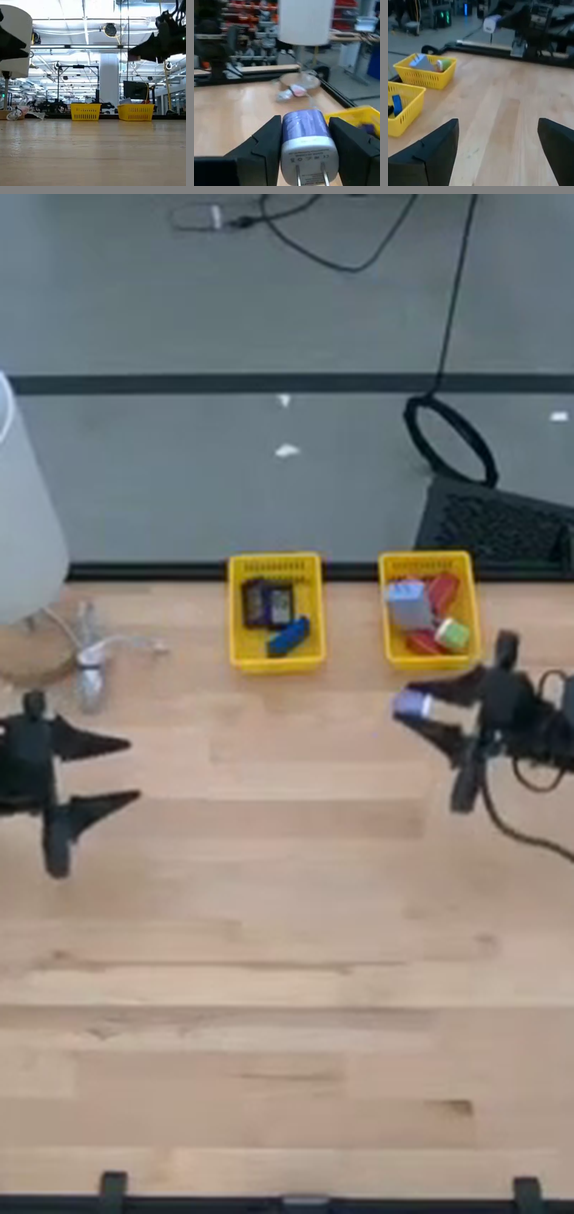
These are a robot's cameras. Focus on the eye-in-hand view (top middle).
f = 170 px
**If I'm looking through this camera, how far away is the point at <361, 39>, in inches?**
About 96.6in from the camera.

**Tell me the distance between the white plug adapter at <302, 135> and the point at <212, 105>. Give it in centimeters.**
About 46.7cm.

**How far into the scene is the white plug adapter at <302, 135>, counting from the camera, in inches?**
3.2in, roughly.

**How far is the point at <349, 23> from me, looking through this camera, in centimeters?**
I'd say 389.6cm.

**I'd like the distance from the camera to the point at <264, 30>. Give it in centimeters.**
209.3cm or so.

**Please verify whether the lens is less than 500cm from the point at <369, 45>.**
Yes.

